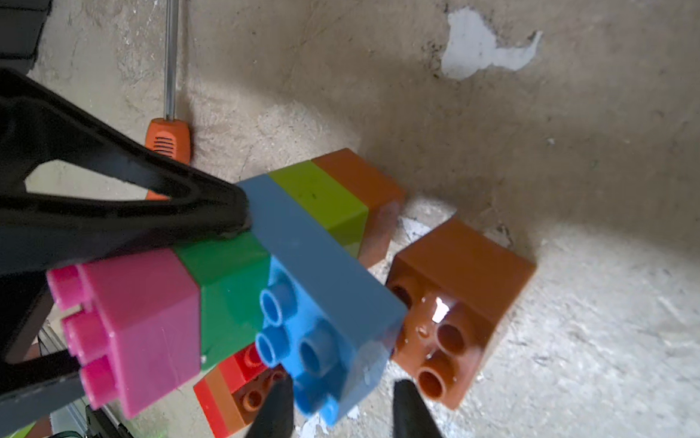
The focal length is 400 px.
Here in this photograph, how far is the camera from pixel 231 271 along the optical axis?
0.101 metres

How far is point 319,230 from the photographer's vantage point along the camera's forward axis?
0.118 metres

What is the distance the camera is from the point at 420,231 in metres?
0.156

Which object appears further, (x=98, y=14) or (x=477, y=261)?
(x=98, y=14)

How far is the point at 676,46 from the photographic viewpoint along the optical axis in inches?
3.84

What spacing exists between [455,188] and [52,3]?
385mm

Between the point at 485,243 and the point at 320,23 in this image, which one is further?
the point at 320,23

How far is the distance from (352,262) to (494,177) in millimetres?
57

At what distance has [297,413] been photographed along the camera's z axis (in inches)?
9.31

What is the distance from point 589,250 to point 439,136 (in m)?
0.056

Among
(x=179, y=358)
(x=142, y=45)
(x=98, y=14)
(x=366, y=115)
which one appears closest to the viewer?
(x=179, y=358)

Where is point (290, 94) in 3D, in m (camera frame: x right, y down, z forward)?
(-0.027, -0.054, 0.180)

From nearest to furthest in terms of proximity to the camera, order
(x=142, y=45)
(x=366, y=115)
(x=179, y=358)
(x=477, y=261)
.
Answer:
(x=179, y=358) < (x=477, y=261) < (x=366, y=115) < (x=142, y=45)

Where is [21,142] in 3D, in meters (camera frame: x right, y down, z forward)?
(-0.089, -0.020, 0.105)

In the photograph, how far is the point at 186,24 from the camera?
216 mm

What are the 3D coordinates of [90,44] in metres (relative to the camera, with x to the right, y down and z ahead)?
(-0.203, -0.127, 0.297)

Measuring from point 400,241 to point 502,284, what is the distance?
0.166 ft

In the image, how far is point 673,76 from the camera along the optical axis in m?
0.100

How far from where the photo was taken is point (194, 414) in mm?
324

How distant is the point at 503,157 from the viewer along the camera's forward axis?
13.0cm

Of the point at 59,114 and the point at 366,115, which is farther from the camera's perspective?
the point at 366,115

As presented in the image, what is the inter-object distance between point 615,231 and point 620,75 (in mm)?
40

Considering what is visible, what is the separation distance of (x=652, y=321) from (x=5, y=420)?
17.3 cm
